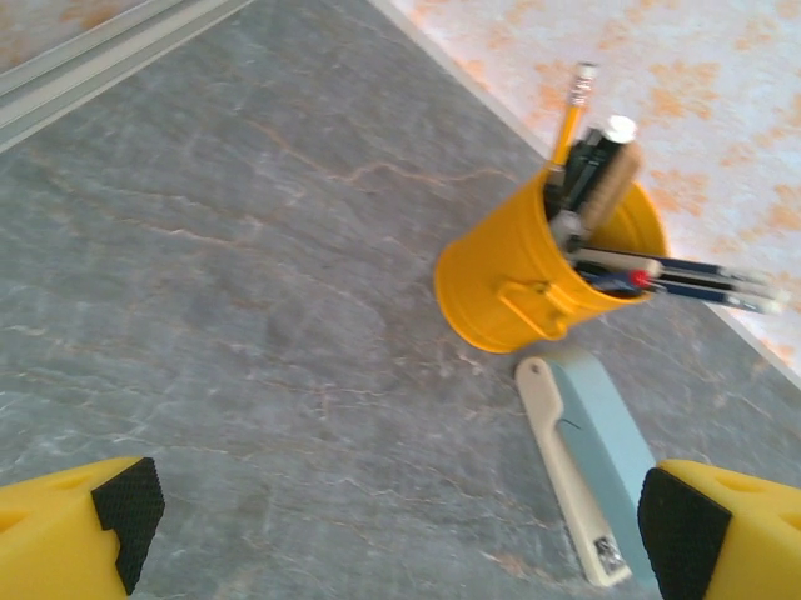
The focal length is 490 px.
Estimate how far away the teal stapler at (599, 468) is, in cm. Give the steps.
Actual span ~ 6.4 cm
Endpoints: (553, 485), (649, 451)
Apparent span = sqrt((649 - 553)**2 + (485 - 451)**2) = 102 px
Distance = focal length * actual span / apparent span = 490 * 6.4 / 102 = 30.7 cm
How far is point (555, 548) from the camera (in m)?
0.318
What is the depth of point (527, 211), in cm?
26.0
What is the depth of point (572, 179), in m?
0.271
